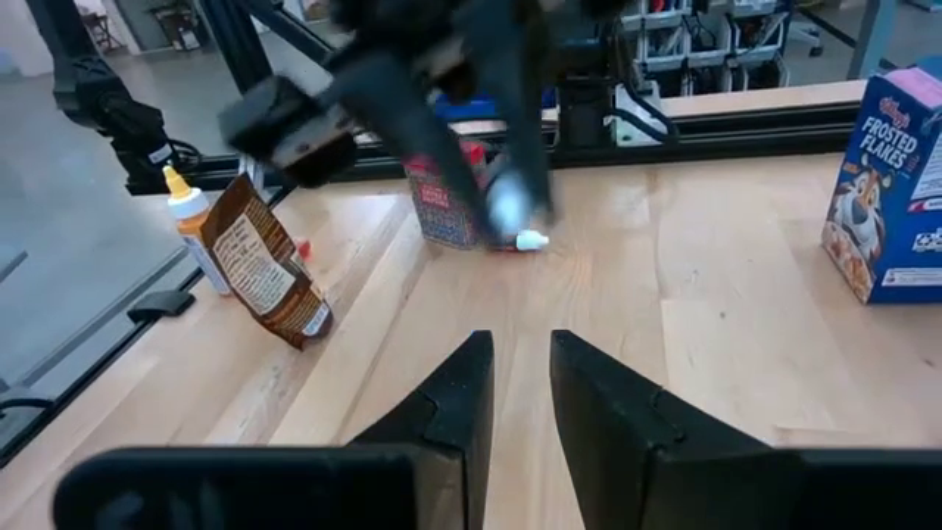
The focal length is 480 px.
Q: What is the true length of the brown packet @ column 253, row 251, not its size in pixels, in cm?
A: Around 11.5 cm.
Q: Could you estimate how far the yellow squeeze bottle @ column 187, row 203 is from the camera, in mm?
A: Around 385 mm.
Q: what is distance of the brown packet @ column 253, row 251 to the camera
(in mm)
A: Around 323 mm.
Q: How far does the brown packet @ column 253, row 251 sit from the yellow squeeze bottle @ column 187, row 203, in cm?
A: Around 11.2 cm.
